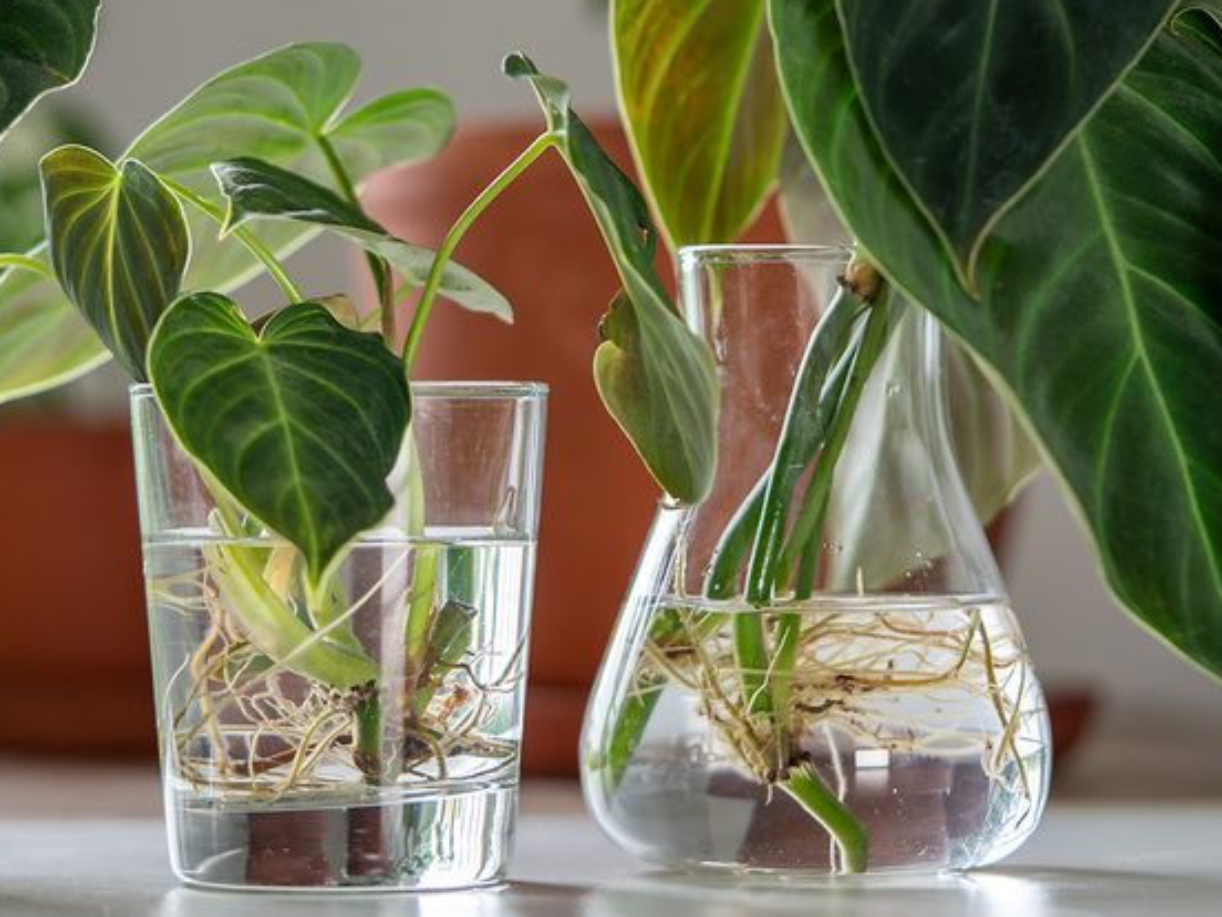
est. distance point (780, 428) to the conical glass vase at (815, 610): 1.6 inches
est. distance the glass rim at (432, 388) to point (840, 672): 3.9 inches
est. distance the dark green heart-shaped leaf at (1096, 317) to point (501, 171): 14.4 inches
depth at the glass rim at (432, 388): 27.9 inches
